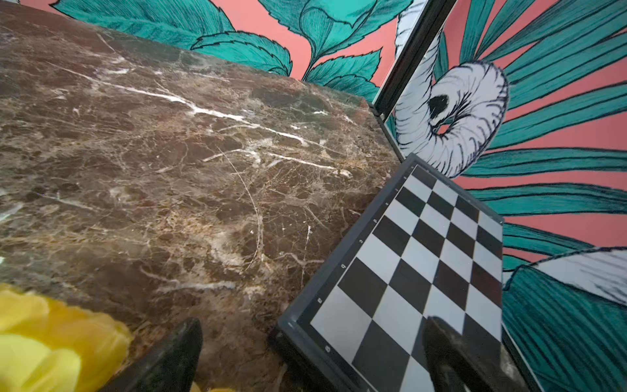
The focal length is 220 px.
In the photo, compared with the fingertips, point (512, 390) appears lower.
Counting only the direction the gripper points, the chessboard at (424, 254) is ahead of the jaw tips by 80 mm.
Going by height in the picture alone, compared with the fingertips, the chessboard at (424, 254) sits higher.
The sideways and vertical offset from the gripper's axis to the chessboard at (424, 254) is 91 mm to the right and 28 mm down.
